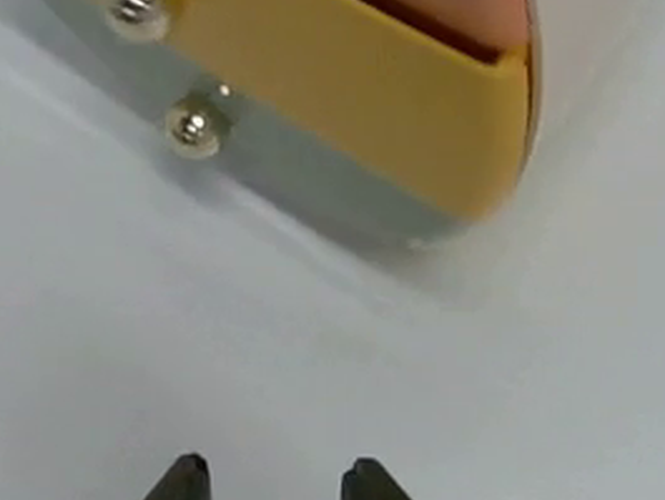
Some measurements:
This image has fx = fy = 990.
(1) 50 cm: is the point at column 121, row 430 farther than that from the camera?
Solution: No.
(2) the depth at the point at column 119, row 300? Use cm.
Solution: 39.8 cm.
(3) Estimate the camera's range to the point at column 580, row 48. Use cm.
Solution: 24.7 cm.
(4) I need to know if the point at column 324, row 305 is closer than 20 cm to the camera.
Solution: No.
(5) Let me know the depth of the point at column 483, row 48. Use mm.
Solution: 223 mm.
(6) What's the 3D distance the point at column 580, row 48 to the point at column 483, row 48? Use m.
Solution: 0.037 m.
